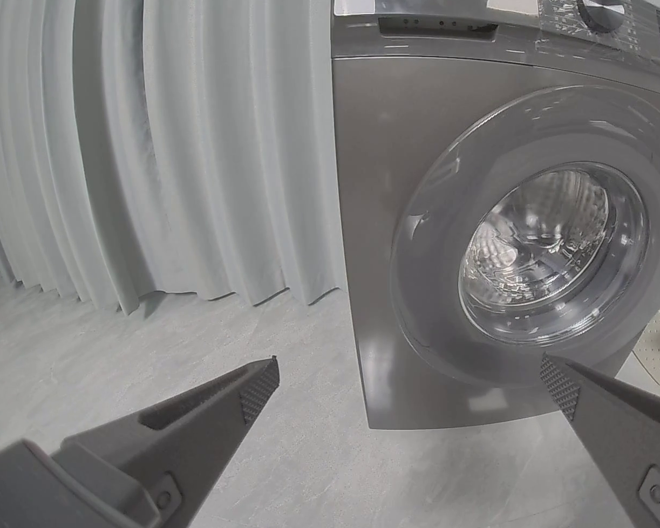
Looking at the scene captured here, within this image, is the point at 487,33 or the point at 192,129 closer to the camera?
the point at 487,33

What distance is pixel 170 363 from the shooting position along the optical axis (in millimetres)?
861

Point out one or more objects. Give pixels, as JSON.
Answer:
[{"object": "machine", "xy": [522, 217]}]

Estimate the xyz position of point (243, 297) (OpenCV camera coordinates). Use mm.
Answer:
(-326, 128, 1080)

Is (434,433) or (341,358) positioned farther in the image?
(341,358)

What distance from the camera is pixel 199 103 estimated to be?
29.00 inches

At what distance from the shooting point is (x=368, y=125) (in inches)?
10.59

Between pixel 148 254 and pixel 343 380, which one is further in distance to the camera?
pixel 148 254

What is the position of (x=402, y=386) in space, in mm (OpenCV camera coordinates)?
(121, 225, 484)

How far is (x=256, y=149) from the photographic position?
83.9cm

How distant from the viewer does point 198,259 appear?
1.014 m

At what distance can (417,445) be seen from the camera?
56.0cm

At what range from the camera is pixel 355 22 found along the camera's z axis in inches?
8.31

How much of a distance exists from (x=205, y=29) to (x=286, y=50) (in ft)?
0.799

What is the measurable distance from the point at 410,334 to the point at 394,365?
113 millimetres

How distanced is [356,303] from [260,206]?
2.112ft

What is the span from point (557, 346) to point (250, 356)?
0.800m

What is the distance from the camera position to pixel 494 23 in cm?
17.4
